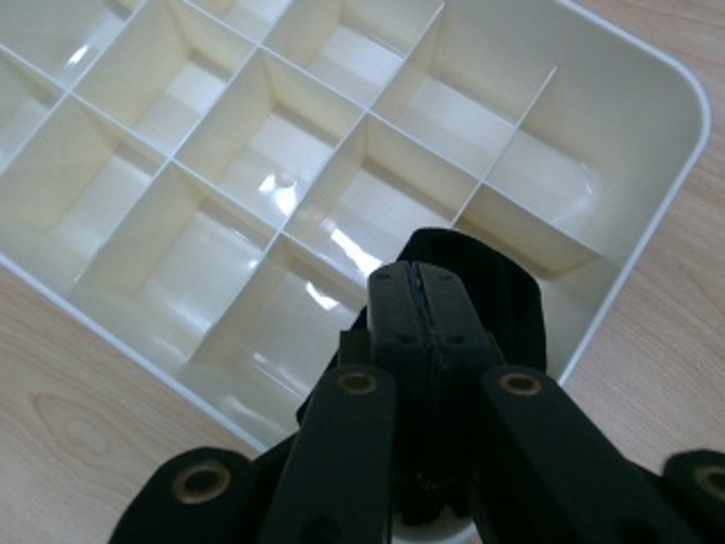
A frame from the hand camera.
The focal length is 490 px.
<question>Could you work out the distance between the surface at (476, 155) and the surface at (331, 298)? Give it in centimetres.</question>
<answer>10.4 cm.</answer>
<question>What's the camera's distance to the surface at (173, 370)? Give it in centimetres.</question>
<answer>17.5 cm.</answer>
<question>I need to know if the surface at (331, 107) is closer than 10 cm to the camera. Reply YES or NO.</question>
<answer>NO.</answer>
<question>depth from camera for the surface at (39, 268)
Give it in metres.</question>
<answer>0.193 m.</answer>
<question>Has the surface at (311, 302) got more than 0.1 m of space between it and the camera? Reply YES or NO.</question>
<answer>YES.</answer>
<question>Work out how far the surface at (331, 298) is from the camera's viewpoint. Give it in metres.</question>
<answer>0.241 m.</answer>
